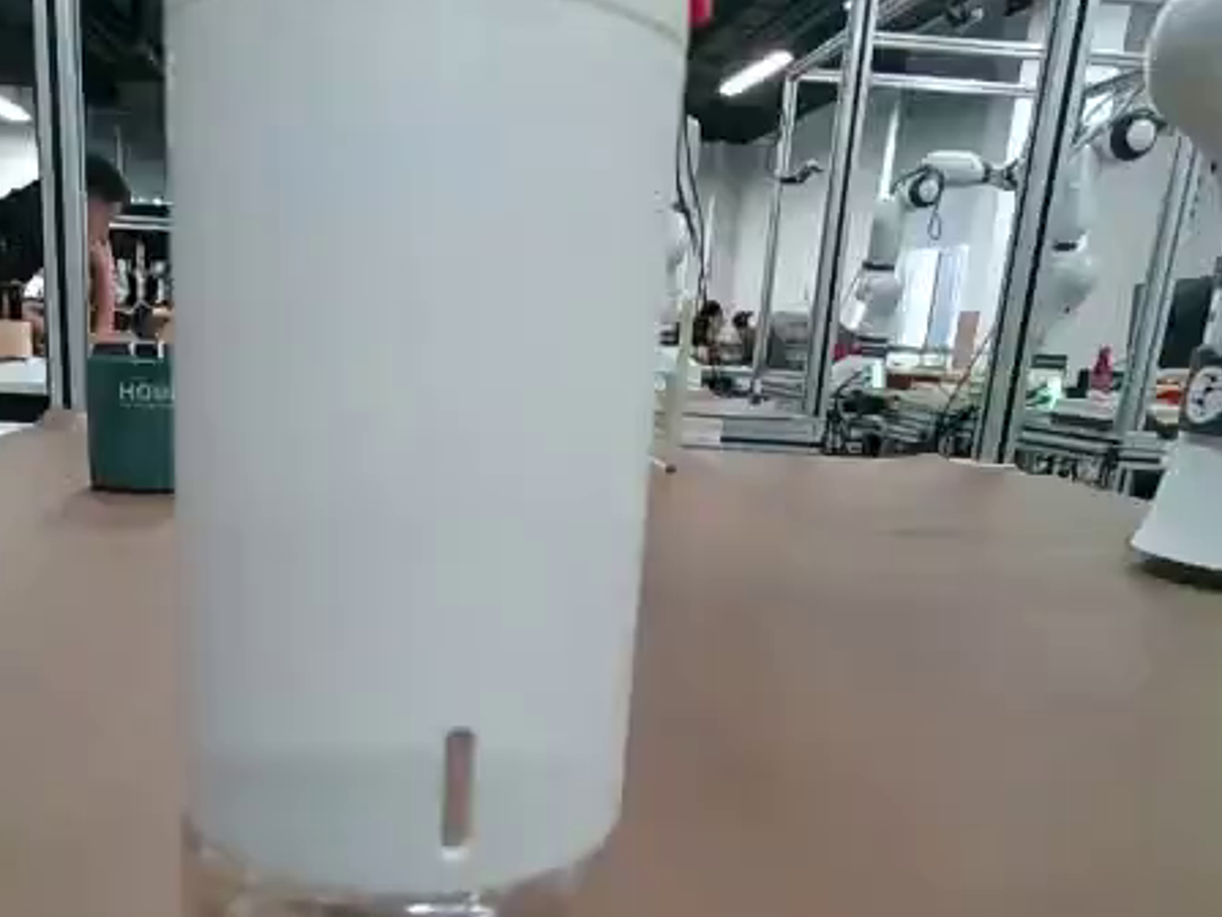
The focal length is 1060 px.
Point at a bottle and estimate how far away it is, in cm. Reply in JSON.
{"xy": [421, 140], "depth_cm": 10.8}
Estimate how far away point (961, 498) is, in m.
1.062
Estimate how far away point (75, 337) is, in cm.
130.4
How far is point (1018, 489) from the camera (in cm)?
113.4
